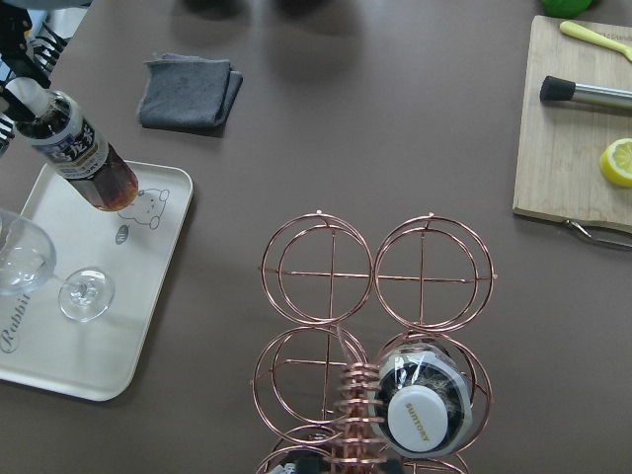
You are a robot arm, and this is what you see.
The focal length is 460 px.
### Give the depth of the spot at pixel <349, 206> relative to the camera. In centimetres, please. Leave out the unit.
60.1

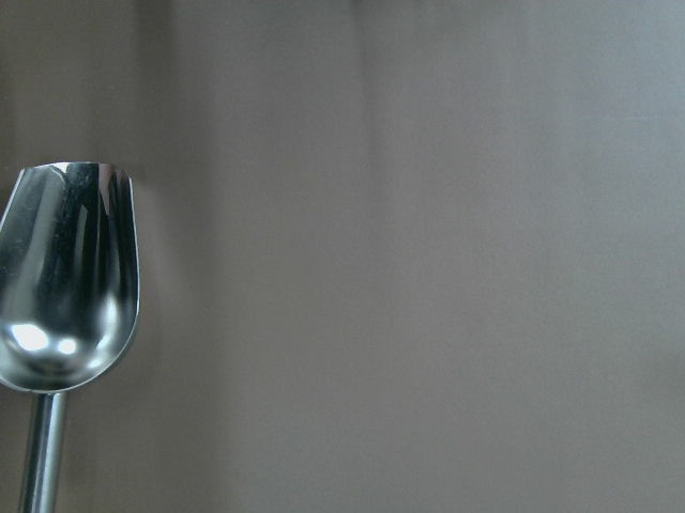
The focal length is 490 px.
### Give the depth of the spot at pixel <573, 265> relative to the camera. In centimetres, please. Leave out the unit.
35.9

